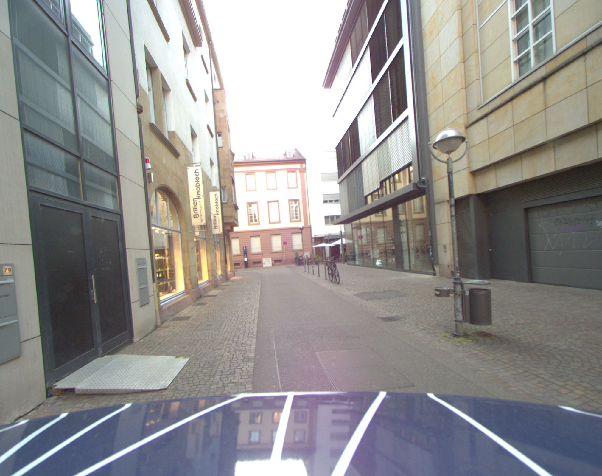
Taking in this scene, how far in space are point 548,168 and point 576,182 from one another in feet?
2.21

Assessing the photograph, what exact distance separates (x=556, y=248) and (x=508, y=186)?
2.16 metres

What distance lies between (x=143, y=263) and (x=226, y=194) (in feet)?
44.1

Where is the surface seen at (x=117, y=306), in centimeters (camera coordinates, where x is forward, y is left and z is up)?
(455, 322, -120)

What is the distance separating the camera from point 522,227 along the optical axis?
870cm

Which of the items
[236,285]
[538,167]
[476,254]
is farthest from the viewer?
[236,285]

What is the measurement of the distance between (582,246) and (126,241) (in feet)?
35.1

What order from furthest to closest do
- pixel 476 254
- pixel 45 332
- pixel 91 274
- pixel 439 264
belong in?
1. pixel 439 264
2. pixel 476 254
3. pixel 91 274
4. pixel 45 332

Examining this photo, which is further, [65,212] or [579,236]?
[579,236]

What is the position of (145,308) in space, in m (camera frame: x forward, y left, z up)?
(5.36, 3.21, -1.44)

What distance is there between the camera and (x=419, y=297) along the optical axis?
869cm

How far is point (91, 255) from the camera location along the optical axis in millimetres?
4002

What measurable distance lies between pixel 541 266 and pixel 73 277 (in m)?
11.2

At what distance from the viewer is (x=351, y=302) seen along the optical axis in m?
9.00

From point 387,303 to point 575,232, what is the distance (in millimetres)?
5031

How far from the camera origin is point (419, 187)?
39.4 ft

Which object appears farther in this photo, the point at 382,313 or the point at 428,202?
the point at 428,202

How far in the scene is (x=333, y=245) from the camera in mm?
40081

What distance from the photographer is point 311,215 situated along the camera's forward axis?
36156mm

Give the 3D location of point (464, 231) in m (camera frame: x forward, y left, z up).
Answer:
(10.59, -6.18, 0.22)

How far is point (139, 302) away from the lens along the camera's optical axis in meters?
5.20

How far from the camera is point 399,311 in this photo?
7.16m
